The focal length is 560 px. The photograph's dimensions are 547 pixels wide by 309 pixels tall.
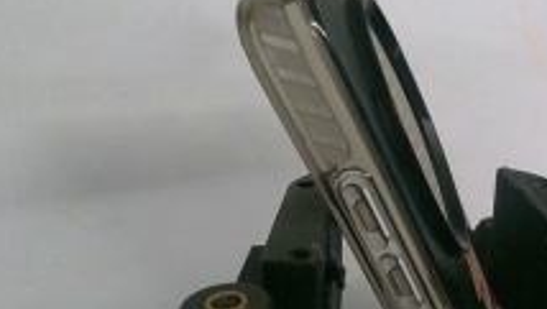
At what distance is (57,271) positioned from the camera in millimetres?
160

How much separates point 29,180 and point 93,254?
0.026 m

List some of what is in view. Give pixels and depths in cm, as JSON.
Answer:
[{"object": "case", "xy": [371, 220], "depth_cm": 8.2}]

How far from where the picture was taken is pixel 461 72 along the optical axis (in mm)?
287

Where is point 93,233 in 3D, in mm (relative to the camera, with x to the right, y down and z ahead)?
(-51, 23, 167)

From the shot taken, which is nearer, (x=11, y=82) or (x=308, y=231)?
(x=308, y=231)

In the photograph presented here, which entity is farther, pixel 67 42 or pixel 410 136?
pixel 67 42

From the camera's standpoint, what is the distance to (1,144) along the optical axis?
0.160 m

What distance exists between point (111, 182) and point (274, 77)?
106 millimetres

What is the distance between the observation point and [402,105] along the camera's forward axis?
99 millimetres

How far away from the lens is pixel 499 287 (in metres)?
0.110

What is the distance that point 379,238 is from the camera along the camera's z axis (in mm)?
82

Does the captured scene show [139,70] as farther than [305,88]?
Yes

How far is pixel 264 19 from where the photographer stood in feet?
0.259

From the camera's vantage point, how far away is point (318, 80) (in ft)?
0.258

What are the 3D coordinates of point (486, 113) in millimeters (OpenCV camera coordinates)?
(117, -23, 294)

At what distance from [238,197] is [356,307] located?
6.6cm
